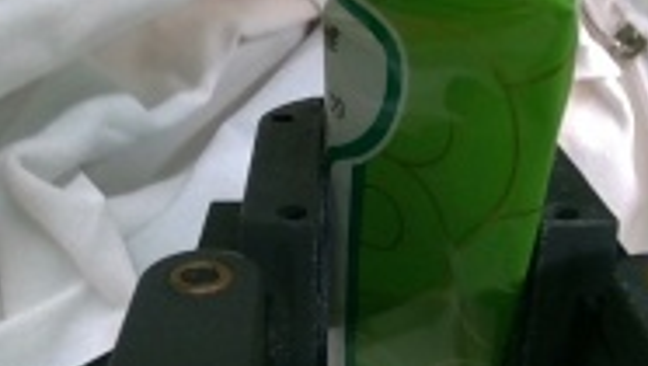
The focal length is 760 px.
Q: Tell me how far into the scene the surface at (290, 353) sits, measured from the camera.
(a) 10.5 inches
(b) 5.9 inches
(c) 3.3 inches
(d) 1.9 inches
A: c
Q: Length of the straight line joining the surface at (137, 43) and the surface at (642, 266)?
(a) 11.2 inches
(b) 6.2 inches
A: b
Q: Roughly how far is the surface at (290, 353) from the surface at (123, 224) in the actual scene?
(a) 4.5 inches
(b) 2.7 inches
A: a
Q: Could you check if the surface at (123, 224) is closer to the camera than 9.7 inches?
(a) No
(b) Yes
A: b
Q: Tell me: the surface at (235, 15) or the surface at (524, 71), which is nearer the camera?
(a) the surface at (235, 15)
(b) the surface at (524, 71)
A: b
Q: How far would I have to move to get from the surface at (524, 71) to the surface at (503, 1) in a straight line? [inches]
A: 0.3 inches
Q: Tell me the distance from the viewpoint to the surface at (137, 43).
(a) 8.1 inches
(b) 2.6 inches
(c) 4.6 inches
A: a
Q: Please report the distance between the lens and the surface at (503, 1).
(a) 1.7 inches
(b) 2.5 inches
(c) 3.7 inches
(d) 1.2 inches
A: b
